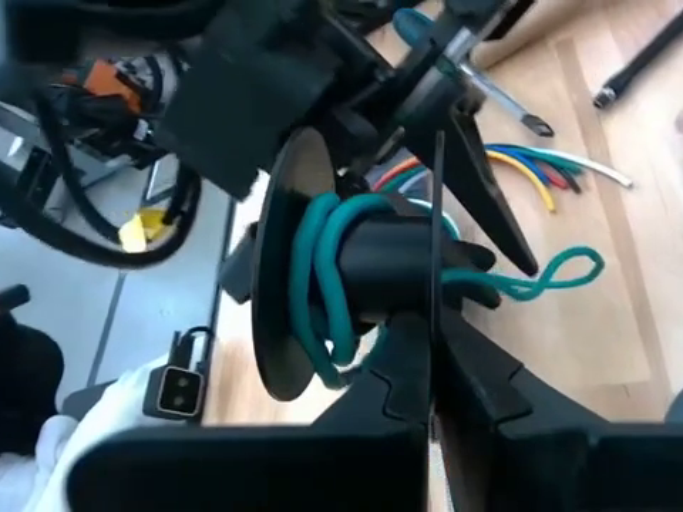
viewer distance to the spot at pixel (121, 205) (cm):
289
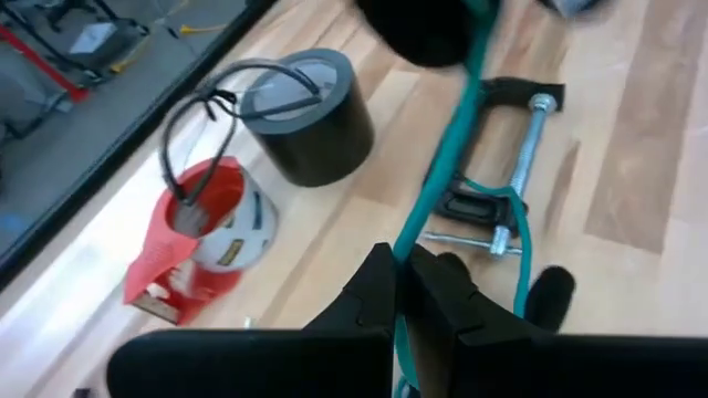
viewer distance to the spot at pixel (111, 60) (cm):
273
